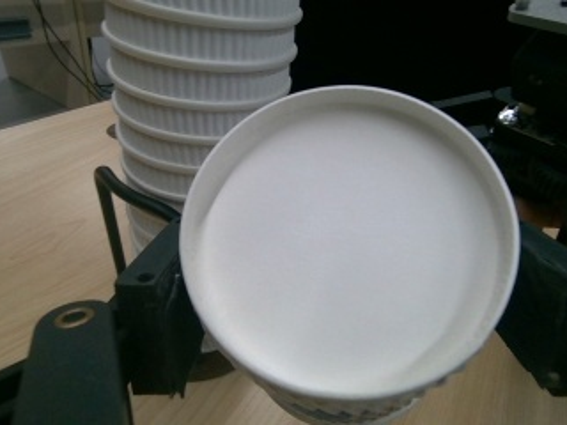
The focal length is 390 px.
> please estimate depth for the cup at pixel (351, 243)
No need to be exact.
75 millimeters
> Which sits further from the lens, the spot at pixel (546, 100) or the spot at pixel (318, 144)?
The spot at pixel (546, 100)
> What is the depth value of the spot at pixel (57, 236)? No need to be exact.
322 millimeters
